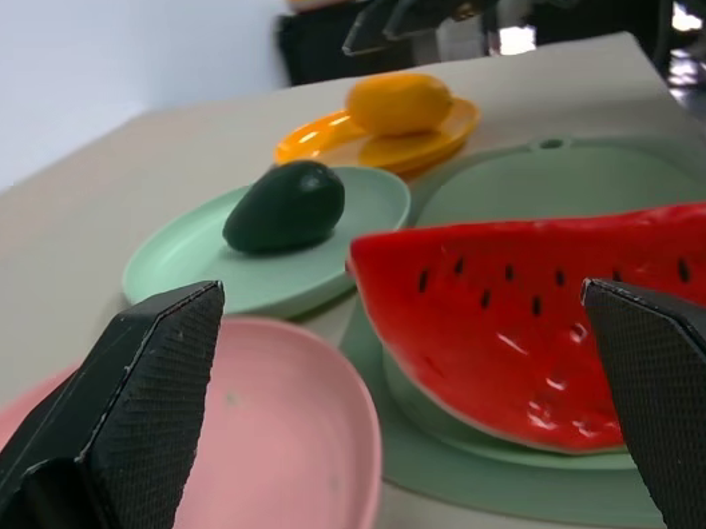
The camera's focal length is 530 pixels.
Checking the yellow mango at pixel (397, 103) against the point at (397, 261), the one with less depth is the point at (397, 261).
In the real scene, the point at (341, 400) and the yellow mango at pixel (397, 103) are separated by 12.7 in, point to point.
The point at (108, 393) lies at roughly 2.5 in from the camera.
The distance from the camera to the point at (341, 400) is 8.1 in.
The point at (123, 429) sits 2.5 in from the camera.
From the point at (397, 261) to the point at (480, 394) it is 2.1 in.
